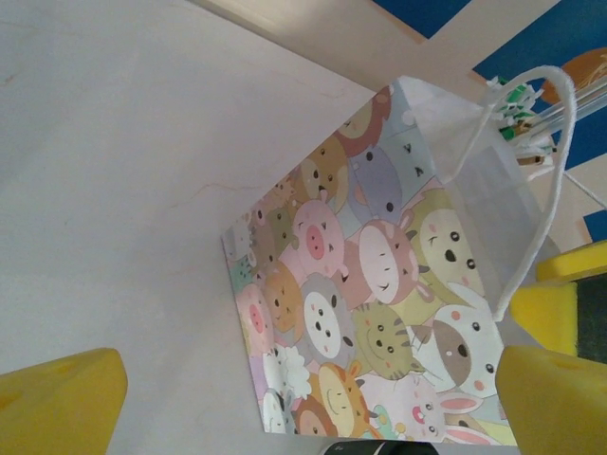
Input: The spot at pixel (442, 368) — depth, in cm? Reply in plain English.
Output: The range from the camera to the spot at pixel (442, 368) is 20.8 centimeters.
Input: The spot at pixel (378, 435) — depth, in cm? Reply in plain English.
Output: The range from the camera to the spot at pixel (378, 435) is 25.3 centimeters.
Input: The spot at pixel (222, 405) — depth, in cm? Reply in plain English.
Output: The range from the camera to the spot at pixel (222, 405) is 35.5 centimeters.
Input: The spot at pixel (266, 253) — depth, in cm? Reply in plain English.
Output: The range from the camera to the spot at pixel (266, 253) is 34.8 centimeters.
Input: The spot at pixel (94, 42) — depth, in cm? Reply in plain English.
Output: The range from the camera to the spot at pixel (94, 42) is 42.2 centimeters.
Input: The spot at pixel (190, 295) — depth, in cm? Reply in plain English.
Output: The range from the camera to the spot at pixel (190, 295) is 37.7 centimeters.
